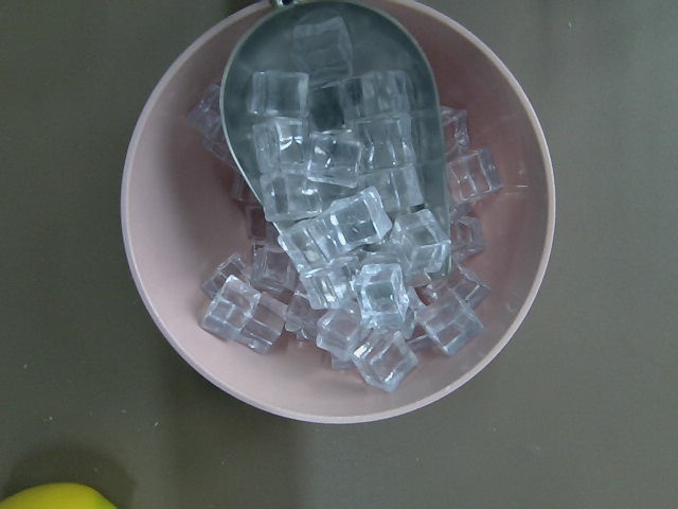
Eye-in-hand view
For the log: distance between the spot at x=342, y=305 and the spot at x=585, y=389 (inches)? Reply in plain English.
7.5 in
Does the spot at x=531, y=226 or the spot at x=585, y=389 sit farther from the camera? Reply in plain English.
The spot at x=585, y=389, by depth.
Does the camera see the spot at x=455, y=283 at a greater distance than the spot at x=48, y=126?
no
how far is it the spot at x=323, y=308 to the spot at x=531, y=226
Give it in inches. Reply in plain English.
It comes to 4.4 in.
